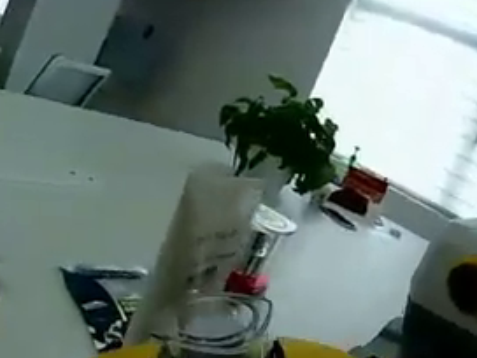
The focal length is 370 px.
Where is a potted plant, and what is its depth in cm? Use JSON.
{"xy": [283, 143], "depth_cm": 99.6}
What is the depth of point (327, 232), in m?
0.976
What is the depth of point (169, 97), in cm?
307.8
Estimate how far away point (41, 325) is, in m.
0.257
